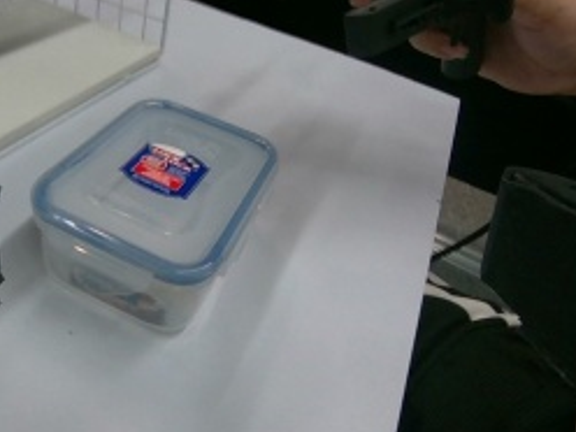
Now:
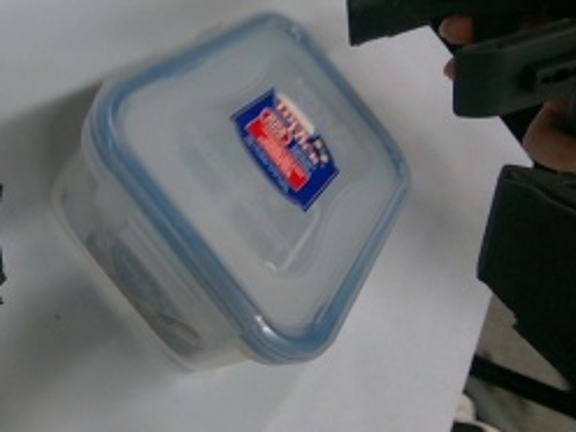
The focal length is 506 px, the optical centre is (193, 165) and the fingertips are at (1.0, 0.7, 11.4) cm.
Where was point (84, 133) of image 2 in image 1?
[32, 213]
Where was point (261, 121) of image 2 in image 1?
[142, 163]
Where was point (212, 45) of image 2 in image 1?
[99, 136]
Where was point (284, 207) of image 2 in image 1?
[169, 202]
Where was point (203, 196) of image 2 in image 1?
[111, 216]
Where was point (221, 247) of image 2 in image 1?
[129, 235]
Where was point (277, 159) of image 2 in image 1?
[158, 178]
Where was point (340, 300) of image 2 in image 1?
[228, 236]
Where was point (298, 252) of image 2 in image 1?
[187, 221]
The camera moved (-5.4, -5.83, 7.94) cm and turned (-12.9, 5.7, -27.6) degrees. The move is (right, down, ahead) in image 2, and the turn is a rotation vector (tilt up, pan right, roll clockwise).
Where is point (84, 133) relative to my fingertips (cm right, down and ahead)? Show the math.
Match in image 1: (32, 213)
Lens distortion: small
Without the rotation = (32, 213) rotated by (12.9, -5.7, 27.6) degrees = (-4, 5)
Disparity in y = 5 − 133 = -128 px
Pixels from centre = 5 − 165 = -160 px
Depth = (focal length × move down − pixels from centre × move ahead) ÷ disparity = (506 × (-5.83) − (-160) × 7.94) ÷ (-128) = (-2949.98 − (-1270.4)) ÷ (-128) = -1679.58 ÷ (-128) = 13.1 cm
Right of the camera = (x − centre x) × depth ÷ focal length = (84 − 193) × 13.1 ÷ 506 = -2.8 cm
Down from the camera = (y − centre y) × depth ÷ focal length = (133 − 165) × 13.1 ÷ 506 = -0.8 cm
Offset = (right, down, depth) − fingertips = (-2.8, -0.8, 13.1) − (1.0, 0.7, 11.4) = (-3.8, -1.5, 1.7) cm
Would closing now pinch that exact spot? no
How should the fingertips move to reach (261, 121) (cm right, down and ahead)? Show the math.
Match in image 1: (142, 163)
Lens distortion: small
Without the rotation = (142, 163) rotated by (12.9, -5.7, 27.6) degrees = (125, 13)
Disparity in x = 125 − 261 = -136 px
Pixels from centre = 125 − 193 = -68 px
Depth = (focal length × move right − pixels from centre × move ahead) ÷ disparity = (506 × (-5.4) − (-68) × 7.94) ÷ (-136) = (-2732.4 − (-539.92)) ÷ (-136) = -2192.48 ÷ (-136) = 16.1 cm
Right of the camera = (x − centre x) × depth ÷ focal length = (261 − 193) × 16.1 ÷ 506 = 2.2 cm
Down from the camera = (y − centre y) × depth ÷ focal length = (121 − 165) × 16.1 ÷ 506 = -1.4 cm
Offset = (right, down, depth) − fingertips = (2.2, -1.4, 16.1) − (1.0, 0.7, 11.4) = (1.2, -2.1, 4.7) cm
Would closing now pinch that exact spot? no
